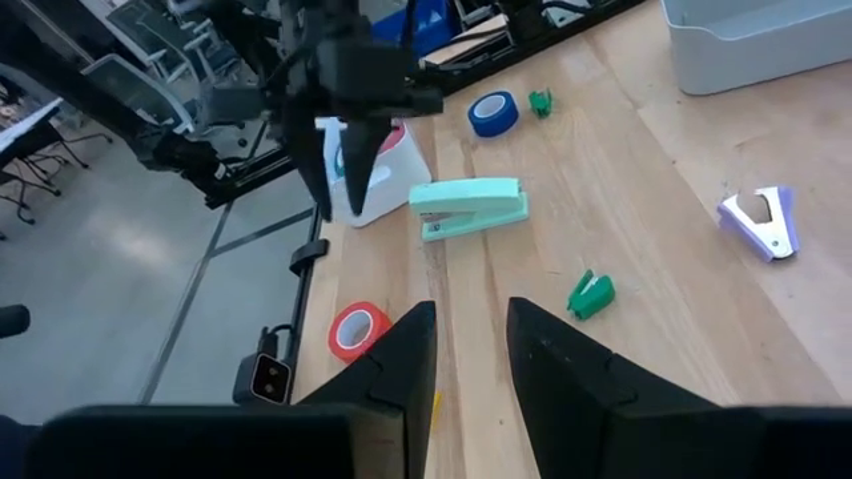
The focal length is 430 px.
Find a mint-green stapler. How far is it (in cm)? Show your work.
Pixel: (462, 206)
Edges: (463, 180), (474, 230)
Span in the image = sqrt((474 - 463)^2 + (230 - 180)^2) = 51 px
Actual span ≈ 5.5 cm
Depth = focal length * actual span / span in the image = 430 * 5.5 / 51 = 46.4 cm
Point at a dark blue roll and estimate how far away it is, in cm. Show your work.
Pixel: (493, 113)
Edges: (472, 124), (514, 104)
Span in the image = sqrt((514 - 472)^2 + (124 - 104)^2) = 47 px
Actual span ≈ 5.7 cm
Depth = focal length * actual span / span in the image = 430 * 5.7 / 47 = 52.1 cm
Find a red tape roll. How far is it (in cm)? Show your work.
Pixel: (362, 323)
Edges: (331, 351), (377, 308)
Span in the image = sqrt((377 - 331)^2 + (351 - 308)^2) = 63 px
Actual span ≈ 6.0 cm
Depth = focal length * actual span / span in the image = 430 * 6.0 / 63 = 41.0 cm
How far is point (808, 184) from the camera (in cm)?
32.6
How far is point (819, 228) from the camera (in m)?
0.304
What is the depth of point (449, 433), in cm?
33.9
